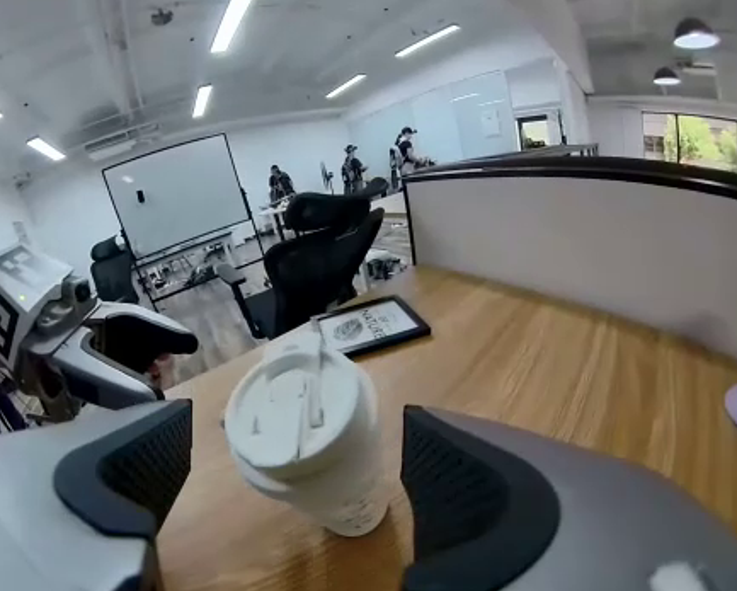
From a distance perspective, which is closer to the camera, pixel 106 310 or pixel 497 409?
pixel 106 310

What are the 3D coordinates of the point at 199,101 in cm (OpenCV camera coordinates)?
(-248.4, -314.6, 283.9)

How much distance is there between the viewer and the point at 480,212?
22.41 inches

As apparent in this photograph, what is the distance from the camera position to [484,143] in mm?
4169

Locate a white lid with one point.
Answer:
[297, 409]

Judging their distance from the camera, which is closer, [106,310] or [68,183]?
[106,310]

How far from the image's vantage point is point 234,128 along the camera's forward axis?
391.9 cm

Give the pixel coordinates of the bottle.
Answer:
[334, 470]

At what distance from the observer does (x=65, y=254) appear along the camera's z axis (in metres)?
2.624

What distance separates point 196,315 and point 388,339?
8.717 ft

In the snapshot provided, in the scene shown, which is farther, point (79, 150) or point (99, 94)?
point (79, 150)

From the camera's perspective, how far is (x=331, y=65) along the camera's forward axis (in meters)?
4.058

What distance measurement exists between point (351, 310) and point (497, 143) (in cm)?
493.7

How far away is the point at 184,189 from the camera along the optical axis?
5.879 feet

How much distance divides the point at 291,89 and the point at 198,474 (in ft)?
20.590

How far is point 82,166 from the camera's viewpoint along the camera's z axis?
2455 millimetres

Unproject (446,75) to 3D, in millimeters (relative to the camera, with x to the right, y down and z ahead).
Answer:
(1677, -3915, 3900)

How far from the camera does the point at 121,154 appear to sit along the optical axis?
2909 mm

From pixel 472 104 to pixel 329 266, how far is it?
488.0cm
